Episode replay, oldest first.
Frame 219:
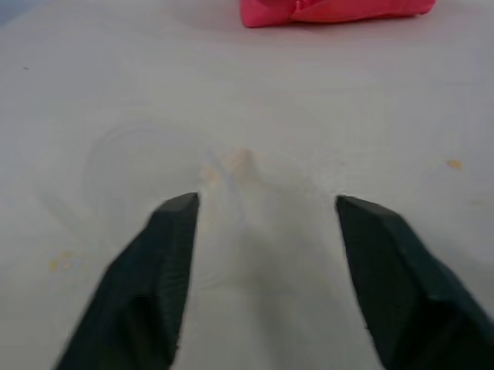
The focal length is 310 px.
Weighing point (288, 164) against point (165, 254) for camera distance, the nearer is point (165, 254).
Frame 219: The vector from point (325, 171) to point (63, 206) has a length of 14 centimeters.
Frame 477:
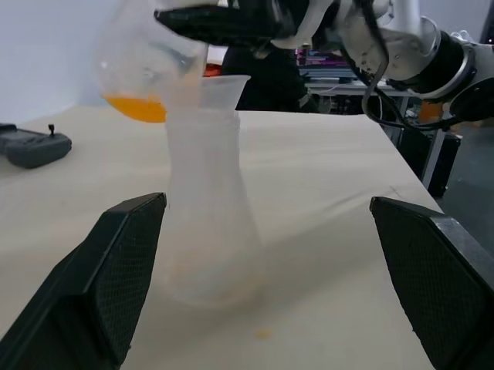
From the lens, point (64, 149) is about 50 centimeters away.
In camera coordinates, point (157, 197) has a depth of 10 centimeters.
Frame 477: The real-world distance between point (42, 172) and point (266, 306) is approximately 41 centimeters.
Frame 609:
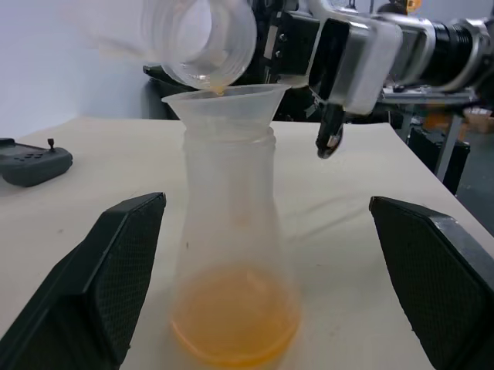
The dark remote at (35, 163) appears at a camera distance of 45 centimeters.
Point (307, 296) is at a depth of 22 centimeters.
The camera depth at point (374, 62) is 14 centimeters.
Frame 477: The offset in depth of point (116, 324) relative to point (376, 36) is -20 centimeters.
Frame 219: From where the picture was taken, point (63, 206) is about 15 centimeters away.
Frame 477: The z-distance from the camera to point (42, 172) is 45 centimeters.
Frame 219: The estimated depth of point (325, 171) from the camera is 17 centimeters.
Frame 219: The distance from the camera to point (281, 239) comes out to 12 centimeters.
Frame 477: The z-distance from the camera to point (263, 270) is 25 centimeters.
